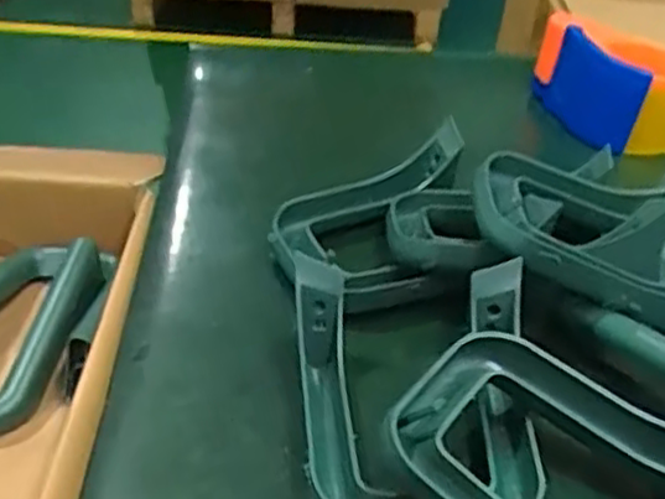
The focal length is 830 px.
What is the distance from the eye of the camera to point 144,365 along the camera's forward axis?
478 millimetres

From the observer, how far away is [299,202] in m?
0.581

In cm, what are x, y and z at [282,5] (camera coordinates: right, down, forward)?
(-15.0, -73.5, 251.6)

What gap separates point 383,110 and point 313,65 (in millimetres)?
96

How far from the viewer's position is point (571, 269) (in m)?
0.473

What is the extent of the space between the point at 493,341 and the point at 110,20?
228.4cm

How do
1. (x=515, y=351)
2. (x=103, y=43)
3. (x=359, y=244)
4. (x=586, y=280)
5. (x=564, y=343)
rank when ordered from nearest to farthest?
(x=515, y=351), (x=586, y=280), (x=564, y=343), (x=359, y=244), (x=103, y=43)

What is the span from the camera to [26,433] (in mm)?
521

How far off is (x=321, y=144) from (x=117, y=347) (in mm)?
397

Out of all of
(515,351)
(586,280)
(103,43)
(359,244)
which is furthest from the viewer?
(103,43)

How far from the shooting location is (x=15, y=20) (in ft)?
8.086

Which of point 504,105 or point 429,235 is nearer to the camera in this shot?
point 429,235

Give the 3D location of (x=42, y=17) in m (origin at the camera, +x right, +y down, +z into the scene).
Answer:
(-0.892, -0.713, 2.531)

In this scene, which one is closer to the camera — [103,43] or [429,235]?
[429,235]

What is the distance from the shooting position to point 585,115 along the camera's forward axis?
701mm

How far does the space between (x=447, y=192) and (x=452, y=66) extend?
285 millimetres

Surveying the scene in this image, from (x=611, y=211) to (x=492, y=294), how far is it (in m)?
0.139

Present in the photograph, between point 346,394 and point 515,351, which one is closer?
point 515,351

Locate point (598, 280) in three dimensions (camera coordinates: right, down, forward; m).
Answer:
(0.149, 0.017, 0.473)

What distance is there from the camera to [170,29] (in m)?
2.523

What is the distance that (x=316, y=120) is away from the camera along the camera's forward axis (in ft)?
2.676

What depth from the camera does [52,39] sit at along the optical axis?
8.812 feet

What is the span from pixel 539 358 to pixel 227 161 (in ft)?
1.193
